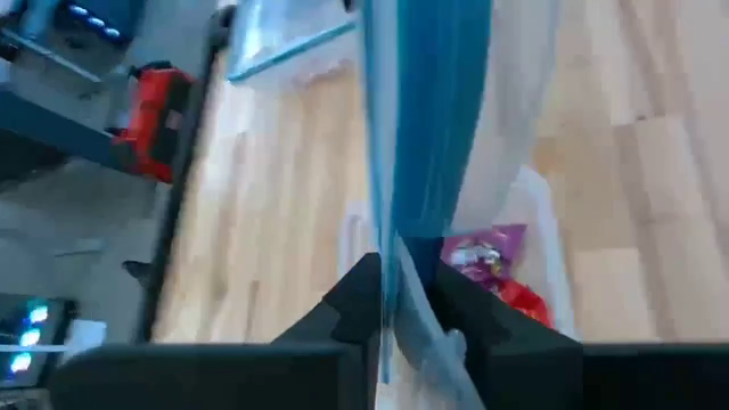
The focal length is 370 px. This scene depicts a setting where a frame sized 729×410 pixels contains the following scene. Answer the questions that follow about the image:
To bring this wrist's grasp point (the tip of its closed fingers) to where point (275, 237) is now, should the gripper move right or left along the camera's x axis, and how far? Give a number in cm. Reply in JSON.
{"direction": "left", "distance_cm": 13.0}

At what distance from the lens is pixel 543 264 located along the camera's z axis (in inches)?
11.93

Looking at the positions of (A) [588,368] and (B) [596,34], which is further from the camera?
(B) [596,34]

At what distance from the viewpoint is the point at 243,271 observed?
0.484 m

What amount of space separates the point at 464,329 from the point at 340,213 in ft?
1.218

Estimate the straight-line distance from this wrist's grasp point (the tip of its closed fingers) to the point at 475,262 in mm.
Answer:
217

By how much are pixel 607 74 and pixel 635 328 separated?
0.223m

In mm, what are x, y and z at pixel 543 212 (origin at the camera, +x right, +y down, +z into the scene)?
(153, 3, 319)

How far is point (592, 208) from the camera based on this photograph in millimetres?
299

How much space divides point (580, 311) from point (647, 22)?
0.271 m

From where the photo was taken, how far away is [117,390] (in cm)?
3.5

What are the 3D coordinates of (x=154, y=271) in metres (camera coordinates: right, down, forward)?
(-0.326, 0.097, 0.560)

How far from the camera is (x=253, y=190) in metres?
0.535

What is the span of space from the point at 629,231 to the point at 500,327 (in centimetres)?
28.1

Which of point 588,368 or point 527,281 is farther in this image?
point 527,281

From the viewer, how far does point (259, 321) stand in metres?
0.438

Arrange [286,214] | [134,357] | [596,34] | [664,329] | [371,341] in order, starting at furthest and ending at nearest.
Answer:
[286,214] → [596,34] → [664,329] → [371,341] → [134,357]

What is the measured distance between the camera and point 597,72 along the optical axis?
0.339m

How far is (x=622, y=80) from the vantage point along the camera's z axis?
12.78 inches

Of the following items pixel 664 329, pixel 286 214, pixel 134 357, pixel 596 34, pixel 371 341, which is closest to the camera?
pixel 134 357

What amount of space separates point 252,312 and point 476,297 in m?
0.422

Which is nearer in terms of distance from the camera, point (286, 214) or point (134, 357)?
point (134, 357)

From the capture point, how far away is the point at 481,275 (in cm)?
30.4

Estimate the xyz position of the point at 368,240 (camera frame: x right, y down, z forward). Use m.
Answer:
(0.001, 0.035, 0.396)

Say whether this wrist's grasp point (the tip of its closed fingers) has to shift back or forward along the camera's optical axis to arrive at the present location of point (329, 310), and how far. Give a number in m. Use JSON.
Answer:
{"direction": "back", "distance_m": 0.040}

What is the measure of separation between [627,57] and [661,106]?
0.060 metres

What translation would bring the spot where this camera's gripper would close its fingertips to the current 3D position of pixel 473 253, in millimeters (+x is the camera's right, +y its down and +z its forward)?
(80, 19, 205)
